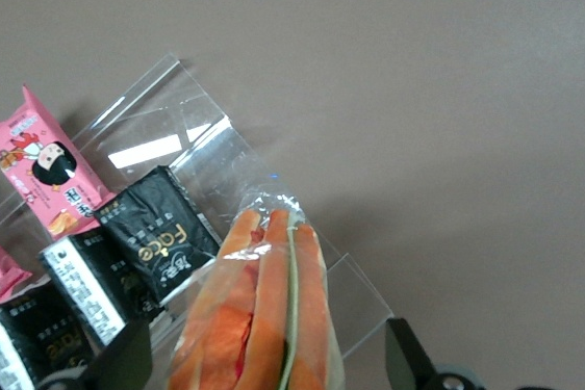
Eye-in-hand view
<question>What tool-frame translation puts the tip on the sandwich at column 262, row 300? No need to be exact.</question>
<answer>0 cm to the left, 1 cm up and 0 cm back in the hand's frame.</answer>
<question>Checking alignment with the pink packet at column 42, row 160: does the arm go left or right?</question>
<answer>From what I can see, left.</answer>
<question>how far forward must the claw go to be level with the pink packet at column 42, row 160
No need to be exact.</question>
<answer>Something like 15 cm.</answer>
